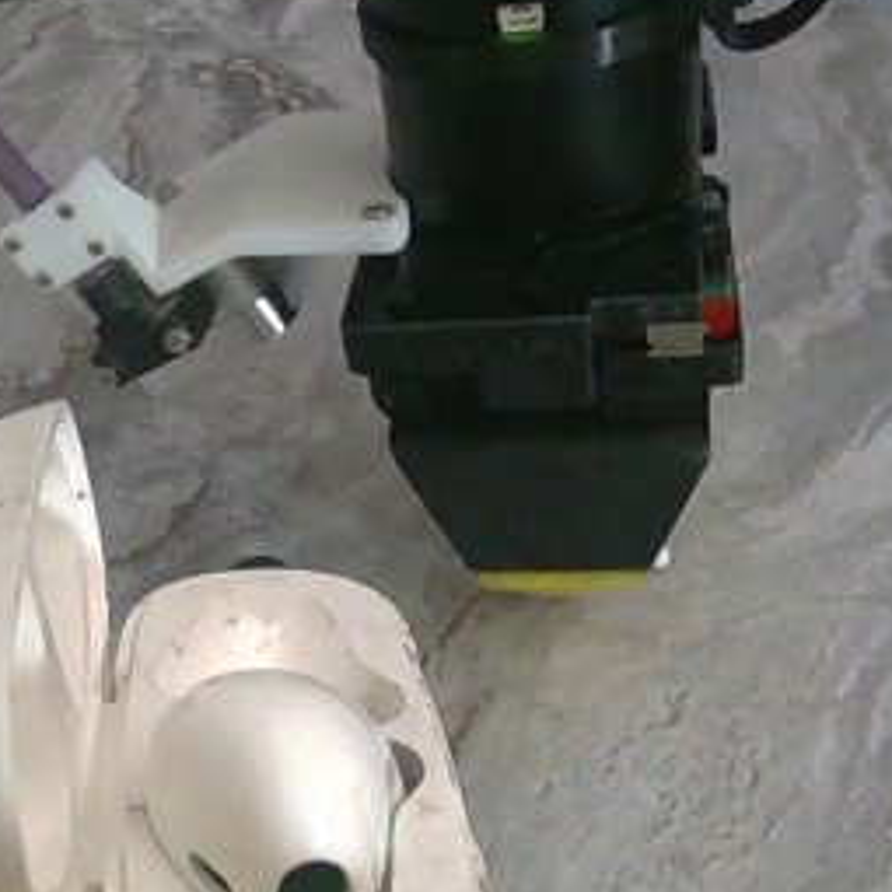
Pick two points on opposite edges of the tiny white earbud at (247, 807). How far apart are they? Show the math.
True size ≈ 1.2 cm
Edges: (150, 793), (389, 829)
Size in pixels = √((389 − 150)² + (829 − 793)²) = 242 px
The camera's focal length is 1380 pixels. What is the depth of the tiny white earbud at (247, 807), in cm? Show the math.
Depth = focal length × true size / size in pixels = 1380 × 1.2 / 242 = 6.8 cm
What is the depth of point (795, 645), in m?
0.31
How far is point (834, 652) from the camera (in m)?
0.31
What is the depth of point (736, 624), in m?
0.31
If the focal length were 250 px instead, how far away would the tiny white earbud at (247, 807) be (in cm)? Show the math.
Depth = focal length × true size / size in pixels = 250 × 1.2 / 242 = 1.2 cm
